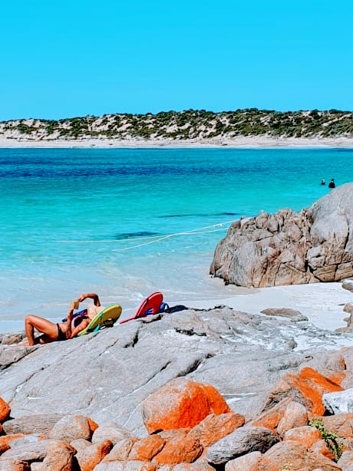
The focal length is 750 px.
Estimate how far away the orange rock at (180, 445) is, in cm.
585.9
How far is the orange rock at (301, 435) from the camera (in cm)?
568.0
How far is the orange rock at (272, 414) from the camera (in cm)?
618.6
